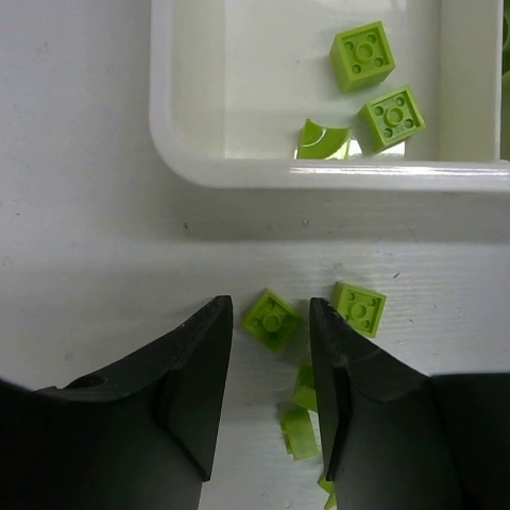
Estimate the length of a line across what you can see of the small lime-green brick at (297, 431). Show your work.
Actual size ≈ 1.8 cm
Edges: (292, 410), (304, 458)
Size in the image = sqrt((304 - 292)^2 + (458 - 410)^2) = 49 px
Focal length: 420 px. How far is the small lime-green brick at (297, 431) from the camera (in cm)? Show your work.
Depth = focal length * actual size / size in the image = 420 * 1.8 / 49 = 15.4 cm
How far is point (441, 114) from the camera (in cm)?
15.1
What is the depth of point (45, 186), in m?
0.148
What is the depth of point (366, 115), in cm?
14.1
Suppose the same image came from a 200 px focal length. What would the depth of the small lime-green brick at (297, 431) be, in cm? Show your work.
Depth = focal length * actual size / size in the image = 200 * 1.8 / 49 = 7.3 cm
